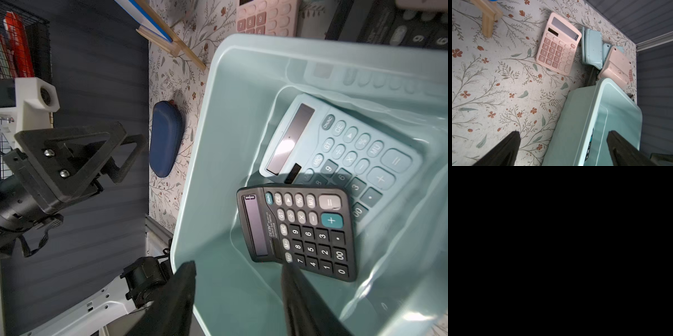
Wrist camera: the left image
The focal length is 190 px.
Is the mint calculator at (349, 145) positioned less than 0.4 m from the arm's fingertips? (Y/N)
Y

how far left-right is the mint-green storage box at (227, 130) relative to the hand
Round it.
For the mint-green storage box at (227, 130): 0.02 m to the left.

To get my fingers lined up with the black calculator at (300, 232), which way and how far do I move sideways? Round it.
Best guess: 0.08 m to the right.

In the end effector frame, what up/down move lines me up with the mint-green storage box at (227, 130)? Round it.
I'd say 0.02 m up.

